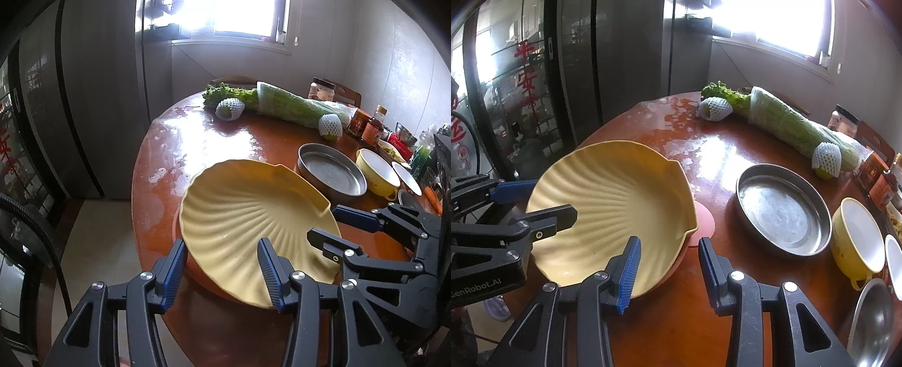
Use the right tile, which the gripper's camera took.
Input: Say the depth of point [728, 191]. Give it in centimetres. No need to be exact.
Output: Maybe 21 centimetres.
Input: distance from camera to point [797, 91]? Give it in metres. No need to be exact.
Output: Somewhere near 0.94 metres.
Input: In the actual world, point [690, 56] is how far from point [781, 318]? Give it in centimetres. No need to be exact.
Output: They're about 112 centimetres apart.
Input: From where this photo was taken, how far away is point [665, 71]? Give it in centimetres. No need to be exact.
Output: Somewhere near 74 centimetres.
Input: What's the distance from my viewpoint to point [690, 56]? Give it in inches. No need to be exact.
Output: It's about 33 inches away.
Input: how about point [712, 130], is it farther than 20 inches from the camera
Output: No.
